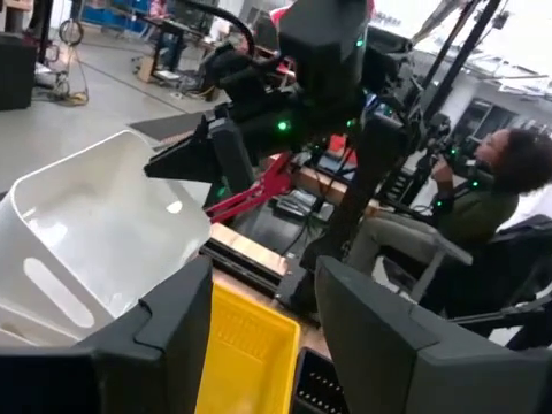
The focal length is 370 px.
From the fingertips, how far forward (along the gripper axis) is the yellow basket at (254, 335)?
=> 237 millimeters or so.
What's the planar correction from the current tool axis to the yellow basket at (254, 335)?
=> It's 10 millimeters to the right and 210 millimeters down.
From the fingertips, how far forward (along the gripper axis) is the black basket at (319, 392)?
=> 208 millimeters or so.
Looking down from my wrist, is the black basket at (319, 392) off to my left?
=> no
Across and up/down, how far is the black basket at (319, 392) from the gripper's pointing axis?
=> In the tool frame, pointing the fingers straight at the black basket at (319, 392) calls for a shift of 78 millimeters to the right and 262 millimeters down.
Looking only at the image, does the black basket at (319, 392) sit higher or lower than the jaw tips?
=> The black basket at (319, 392) is lower in the image.
